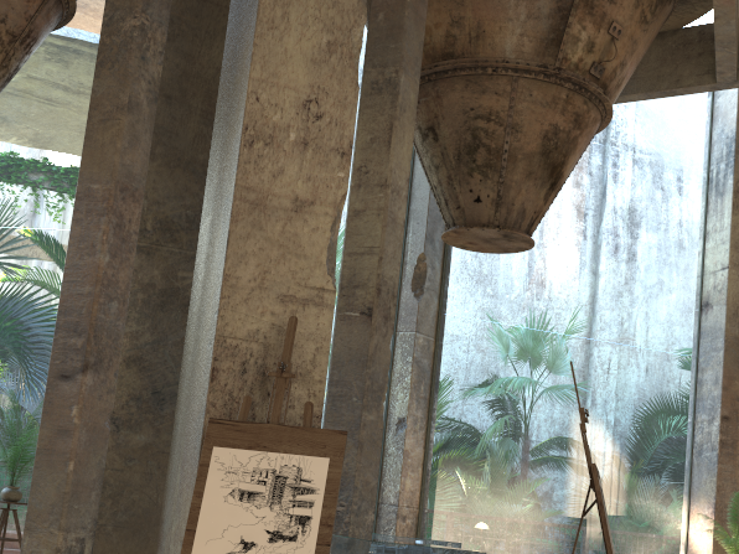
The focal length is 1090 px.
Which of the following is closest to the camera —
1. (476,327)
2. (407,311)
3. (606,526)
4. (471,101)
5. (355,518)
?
(606,526)

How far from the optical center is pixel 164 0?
7.56m

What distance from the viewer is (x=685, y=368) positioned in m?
54.5

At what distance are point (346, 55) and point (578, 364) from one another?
46.9 metres

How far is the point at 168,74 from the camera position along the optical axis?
374 inches

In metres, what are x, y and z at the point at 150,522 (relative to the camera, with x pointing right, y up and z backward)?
(-1.85, -2.08, -9.10)

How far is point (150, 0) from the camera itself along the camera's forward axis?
743 cm

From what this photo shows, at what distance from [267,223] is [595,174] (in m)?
52.1

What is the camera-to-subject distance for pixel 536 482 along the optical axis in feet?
158

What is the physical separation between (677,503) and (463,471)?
10462mm

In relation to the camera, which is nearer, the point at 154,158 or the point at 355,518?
the point at 355,518

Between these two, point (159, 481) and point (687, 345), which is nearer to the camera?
point (159, 481)

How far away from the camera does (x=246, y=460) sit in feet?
17.1

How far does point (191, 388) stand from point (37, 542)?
60.3 inches

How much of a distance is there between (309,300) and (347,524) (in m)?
2.02

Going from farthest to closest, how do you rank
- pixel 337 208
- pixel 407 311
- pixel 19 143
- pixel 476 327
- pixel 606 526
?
1. pixel 476 327
2. pixel 19 143
3. pixel 407 311
4. pixel 337 208
5. pixel 606 526

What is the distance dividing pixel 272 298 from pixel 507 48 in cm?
410

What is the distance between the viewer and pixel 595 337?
174 ft

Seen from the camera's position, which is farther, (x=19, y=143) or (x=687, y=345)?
(x=687, y=345)

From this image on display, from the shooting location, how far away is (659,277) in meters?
56.2

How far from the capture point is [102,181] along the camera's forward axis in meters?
7.11

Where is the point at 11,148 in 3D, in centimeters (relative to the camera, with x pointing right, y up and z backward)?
(-1800, 644, -5545)

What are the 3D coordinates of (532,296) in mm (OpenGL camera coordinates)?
(8007, -999, -53489)
